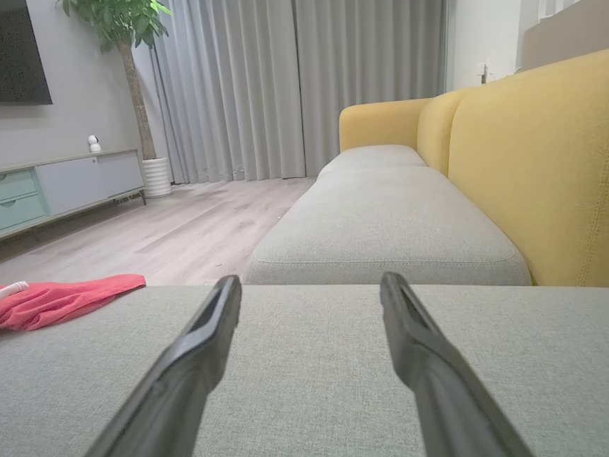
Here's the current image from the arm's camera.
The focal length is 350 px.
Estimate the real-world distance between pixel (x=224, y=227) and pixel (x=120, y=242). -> About 2.1 ft apart.
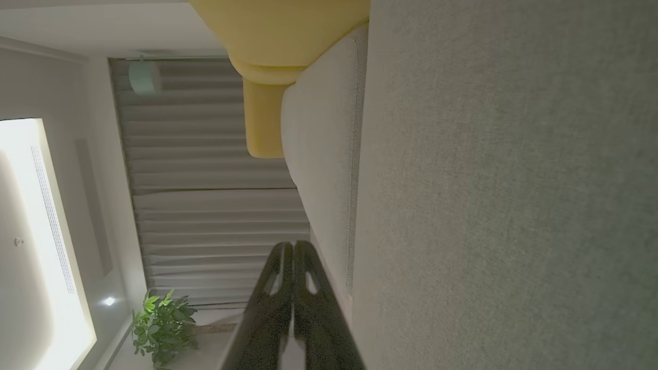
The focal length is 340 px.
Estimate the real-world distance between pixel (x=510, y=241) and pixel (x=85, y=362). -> About 13.3 ft apart.
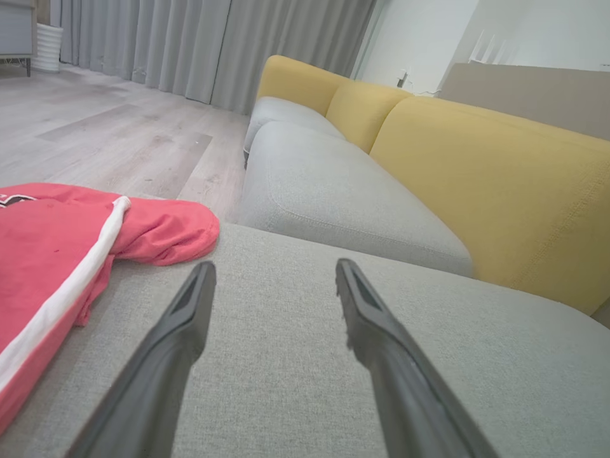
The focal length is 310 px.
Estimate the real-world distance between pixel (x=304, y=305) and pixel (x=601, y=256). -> About 2.5 ft apart.
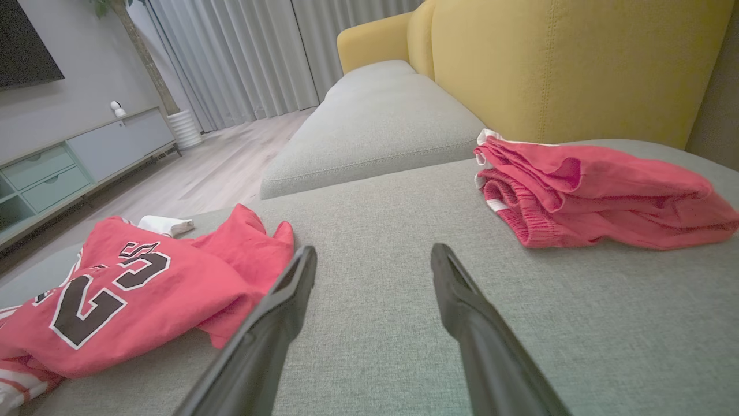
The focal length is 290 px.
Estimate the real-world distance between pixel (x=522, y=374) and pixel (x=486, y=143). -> About 0.9 ft apart.
